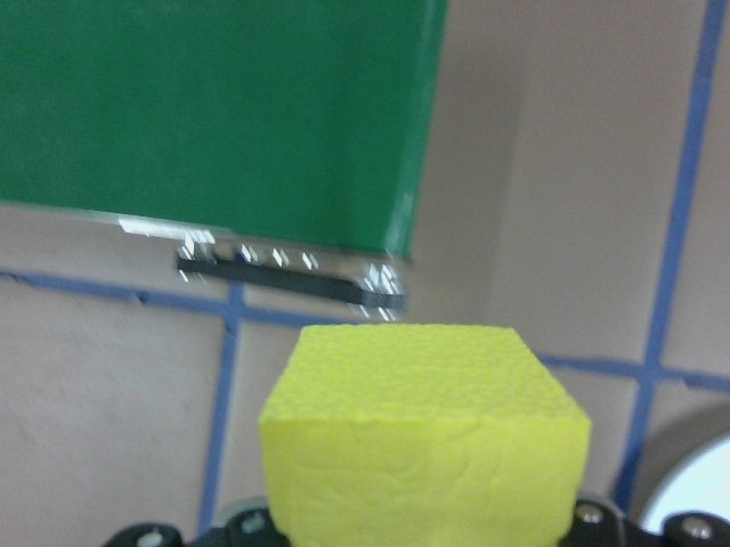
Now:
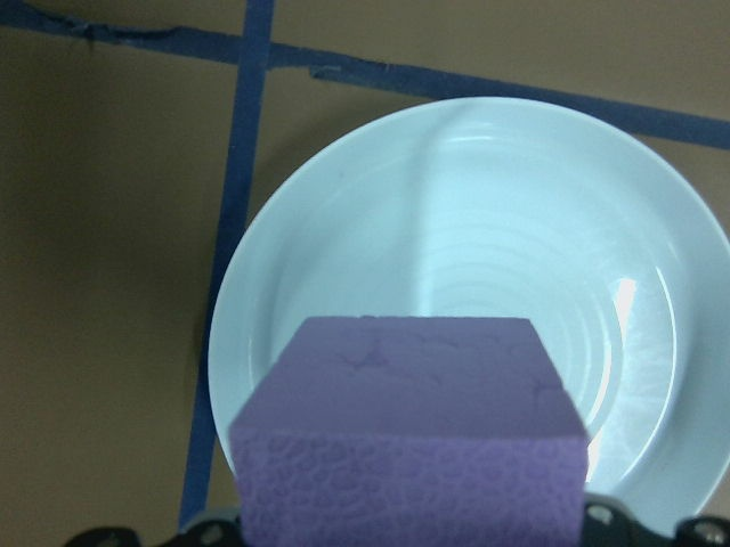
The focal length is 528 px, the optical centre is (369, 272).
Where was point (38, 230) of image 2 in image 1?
hidden
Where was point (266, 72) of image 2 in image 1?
[657, 385]
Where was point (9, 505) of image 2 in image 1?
out of view
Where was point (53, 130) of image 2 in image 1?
hidden
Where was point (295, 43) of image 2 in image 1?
[676, 366]
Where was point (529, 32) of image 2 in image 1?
out of view
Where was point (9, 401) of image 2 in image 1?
out of view
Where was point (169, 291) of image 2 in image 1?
hidden
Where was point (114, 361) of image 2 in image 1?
out of view
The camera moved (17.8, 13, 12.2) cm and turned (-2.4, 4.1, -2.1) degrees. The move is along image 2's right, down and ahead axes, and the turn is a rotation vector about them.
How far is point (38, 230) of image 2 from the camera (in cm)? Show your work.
Same point in image 1: hidden, so can't triangulate
Depth by eye ≈ 20.2 cm
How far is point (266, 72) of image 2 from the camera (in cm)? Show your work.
Same point in image 1: (657, 385)
Lens distortion: small
Corrected for the turn = (657, 385) rotated by (2.4, -4.1, 2.1) degrees = (604, 368)
Shift in x = 604 − 266 = 338 px
Pixels from centre = 604 − 369 = 235 px
Depth = (focal length × move right − pixels from centre × move ahead) ÷ shift = (528 × 17.8 − 235 × 12.2) ÷ 338 = (9398.4 − 2867) ÷ 338 = 6531.4 ÷ 338 = 19.3 cm
